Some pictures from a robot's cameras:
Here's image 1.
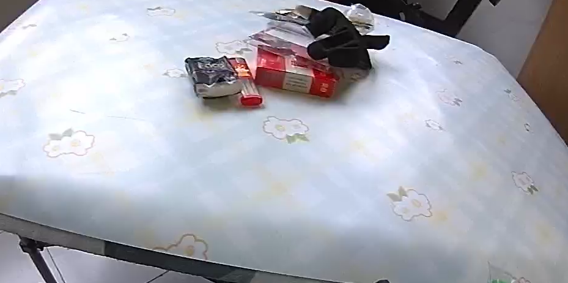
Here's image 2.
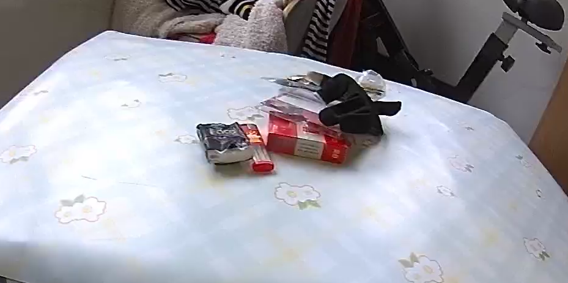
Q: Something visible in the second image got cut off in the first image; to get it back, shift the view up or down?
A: up
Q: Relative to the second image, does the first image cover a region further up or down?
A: down
